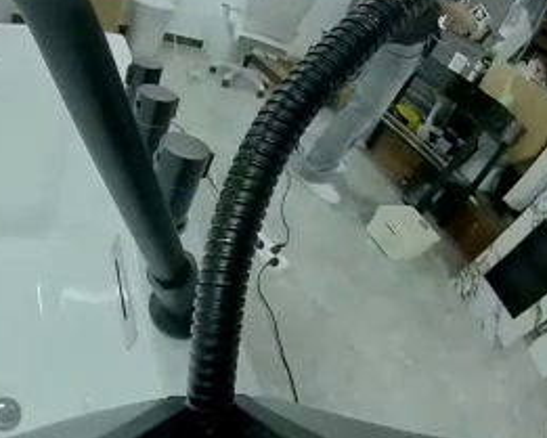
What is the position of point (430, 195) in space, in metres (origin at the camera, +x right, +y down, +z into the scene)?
(0.990, -0.150, 1.965)

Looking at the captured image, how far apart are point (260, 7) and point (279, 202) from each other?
64.48 inches

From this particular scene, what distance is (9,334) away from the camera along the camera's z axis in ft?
1.608

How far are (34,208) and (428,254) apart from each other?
2020mm

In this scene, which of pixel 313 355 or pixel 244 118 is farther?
pixel 244 118

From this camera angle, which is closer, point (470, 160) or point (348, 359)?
point (348, 359)

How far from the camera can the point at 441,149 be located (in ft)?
7.873

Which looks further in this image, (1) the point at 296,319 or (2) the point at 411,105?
(2) the point at 411,105

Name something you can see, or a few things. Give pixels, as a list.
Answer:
- black ribbed hose (237, 248)

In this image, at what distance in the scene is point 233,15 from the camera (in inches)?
100.13

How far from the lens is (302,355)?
1.010 metres

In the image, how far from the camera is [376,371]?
1093 mm

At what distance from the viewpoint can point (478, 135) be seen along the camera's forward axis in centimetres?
171.3

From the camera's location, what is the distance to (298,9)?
2236 millimetres

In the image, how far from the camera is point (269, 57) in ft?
11.344

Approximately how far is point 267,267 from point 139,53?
2418 mm

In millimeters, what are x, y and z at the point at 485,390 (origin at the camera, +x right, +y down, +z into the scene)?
(1022, 768, 1277)

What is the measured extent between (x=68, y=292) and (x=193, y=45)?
11.085ft
